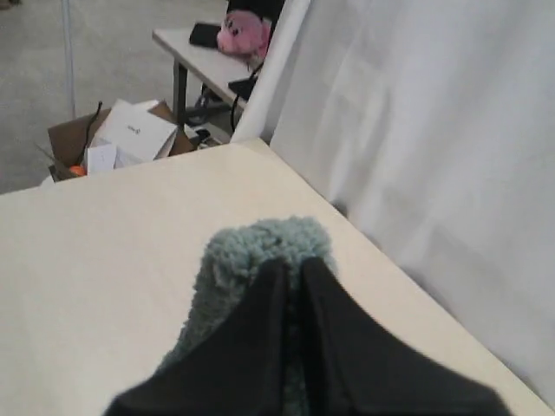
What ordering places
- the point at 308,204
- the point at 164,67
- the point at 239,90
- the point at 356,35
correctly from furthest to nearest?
the point at 164,67 → the point at 239,90 → the point at 308,204 → the point at 356,35

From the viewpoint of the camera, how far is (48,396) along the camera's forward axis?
0.49 meters

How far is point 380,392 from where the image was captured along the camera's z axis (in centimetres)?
5.5

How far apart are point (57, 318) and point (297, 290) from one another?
0.56 metres

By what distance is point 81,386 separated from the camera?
50.5 cm

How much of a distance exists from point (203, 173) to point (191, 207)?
0.360 ft

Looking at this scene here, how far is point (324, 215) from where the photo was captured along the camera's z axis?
863mm

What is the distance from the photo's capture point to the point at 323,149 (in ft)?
2.80

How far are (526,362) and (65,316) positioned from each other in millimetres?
671

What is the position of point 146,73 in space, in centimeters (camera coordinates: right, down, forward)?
(-77.6, -69.7, 256.6)

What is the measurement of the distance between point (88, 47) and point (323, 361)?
297.2cm

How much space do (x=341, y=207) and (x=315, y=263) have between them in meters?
0.77

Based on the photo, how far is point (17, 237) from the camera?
0.65 metres

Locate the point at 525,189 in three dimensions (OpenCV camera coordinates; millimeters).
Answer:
(328, -1, 568)

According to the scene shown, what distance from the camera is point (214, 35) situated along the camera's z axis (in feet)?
4.81

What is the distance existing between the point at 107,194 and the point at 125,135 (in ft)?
1.63

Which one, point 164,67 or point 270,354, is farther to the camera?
point 164,67

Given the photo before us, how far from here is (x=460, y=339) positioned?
2.307 feet

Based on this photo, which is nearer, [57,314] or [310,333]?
[310,333]

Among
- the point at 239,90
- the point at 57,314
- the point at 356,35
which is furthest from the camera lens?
the point at 239,90

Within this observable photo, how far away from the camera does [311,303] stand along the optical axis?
0.09 metres

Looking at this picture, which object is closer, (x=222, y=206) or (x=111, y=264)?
(x=111, y=264)

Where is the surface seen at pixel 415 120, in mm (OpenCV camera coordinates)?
(215, -107, 665)
